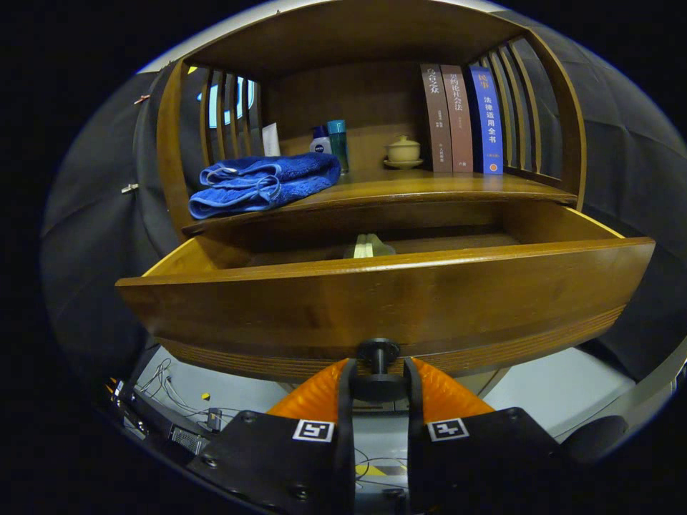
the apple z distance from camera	Apple not found
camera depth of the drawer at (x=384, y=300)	122 mm
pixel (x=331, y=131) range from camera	417 mm
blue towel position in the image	(x=262, y=184)
